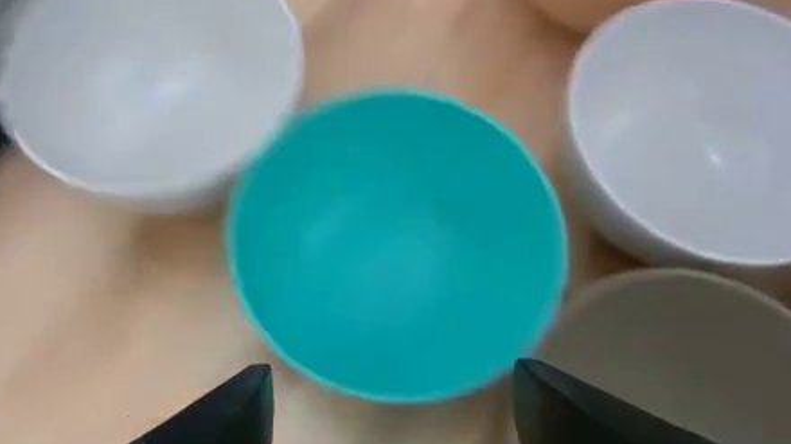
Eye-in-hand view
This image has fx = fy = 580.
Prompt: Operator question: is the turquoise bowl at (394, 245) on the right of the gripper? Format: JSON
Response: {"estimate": true}

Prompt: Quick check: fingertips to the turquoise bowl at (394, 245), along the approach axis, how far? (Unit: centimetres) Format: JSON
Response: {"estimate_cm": 21.4}

